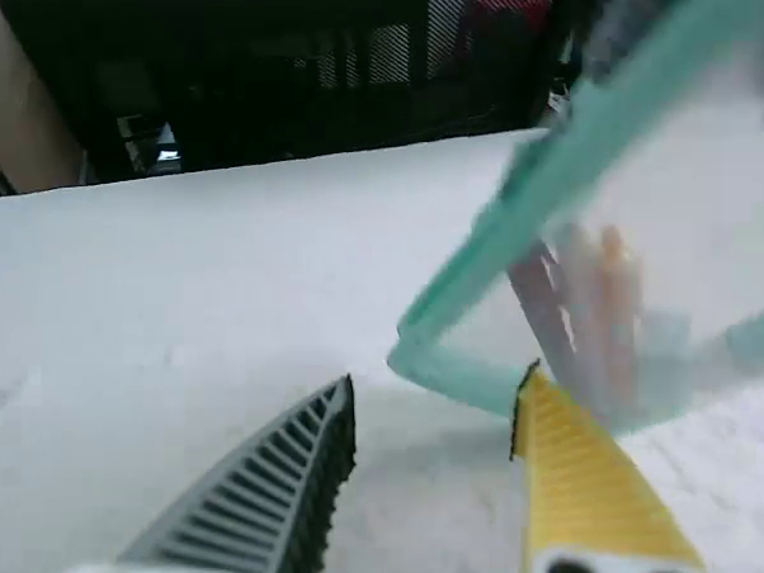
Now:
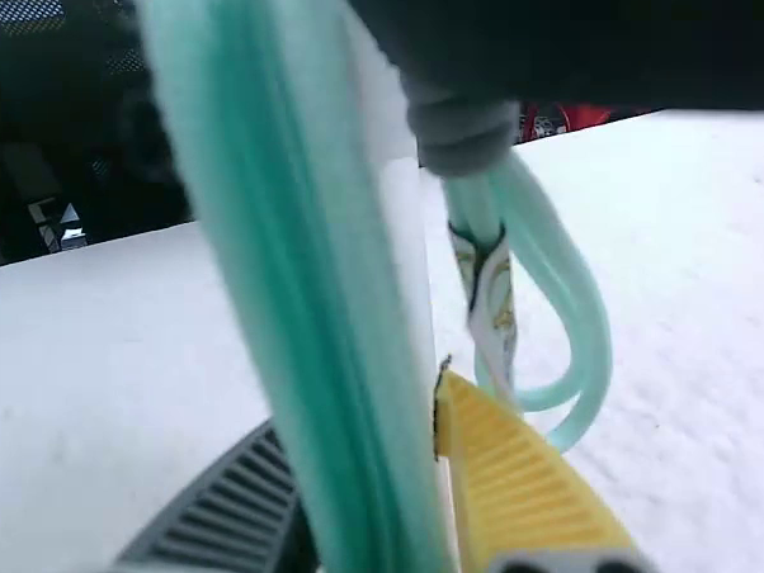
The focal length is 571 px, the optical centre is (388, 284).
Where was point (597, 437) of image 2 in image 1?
[670, 434]
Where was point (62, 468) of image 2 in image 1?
[161, 383]
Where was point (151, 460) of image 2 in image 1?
[240, 388]
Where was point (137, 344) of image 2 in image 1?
[230, 276]
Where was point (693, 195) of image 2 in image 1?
out of view
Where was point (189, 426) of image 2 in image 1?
[276, 361]
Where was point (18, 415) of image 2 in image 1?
[122, 327]
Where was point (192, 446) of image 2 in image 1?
[277, 380]
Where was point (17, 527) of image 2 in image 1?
[118, 431]
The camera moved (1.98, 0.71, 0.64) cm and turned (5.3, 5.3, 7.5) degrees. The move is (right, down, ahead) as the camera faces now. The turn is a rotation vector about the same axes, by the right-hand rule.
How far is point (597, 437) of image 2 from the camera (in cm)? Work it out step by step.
Same point in image 1: (670, 434)
Lens distortion: small
Corrected for the turn = (670, 434) rotated by (-5.3, -5.3, -7.5) degrees = (633, 450)
Shift in x = 633 - 597 = 36 px
Pixels from centre = 633 - 388 = 245 px
Depth = (focal length × move right - pixels from centre × move ahead) / shift = (571 × 1.98 - 245 × 0.64) / 36 = (1130.58 - 156.8) / 36 = 973.78 / 36 = 27.0 cm
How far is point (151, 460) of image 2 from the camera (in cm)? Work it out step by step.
Same point in image 1: (240, 388)
Lens distortion: small
Corrected for the turn = (240, 388) rotated by (-5.3, -5.3, -7.5) degrees = (197, 471)
Shift in x = 197 - 151 = 46 px
Pixels from centre = 197 - 388 = -191 px
Depth = (focal length × move right - pixels from centre × move ahead) / shift = (571 × 1.98 - (-191) × 0.64) / 46 = (1130.58 - (-122.24)) / 46 = 1252.82 / 46 = 27.2 cm
